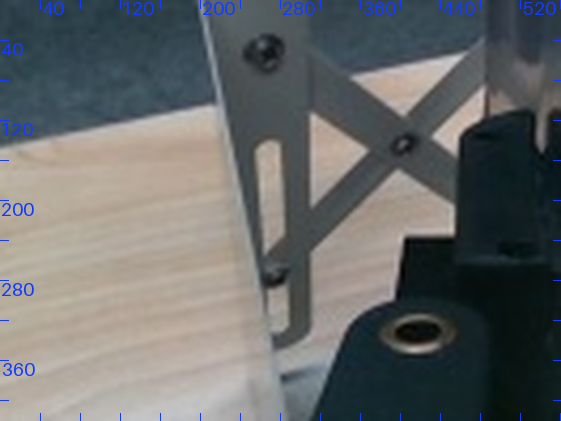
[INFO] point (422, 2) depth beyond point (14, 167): 101.5 cm
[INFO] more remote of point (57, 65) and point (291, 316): Point (57, 65)
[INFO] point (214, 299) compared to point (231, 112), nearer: Point (231, 112)
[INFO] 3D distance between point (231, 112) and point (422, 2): 124.3 cm
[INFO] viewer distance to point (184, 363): 33.6 cm
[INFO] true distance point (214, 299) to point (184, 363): 2.7 cm
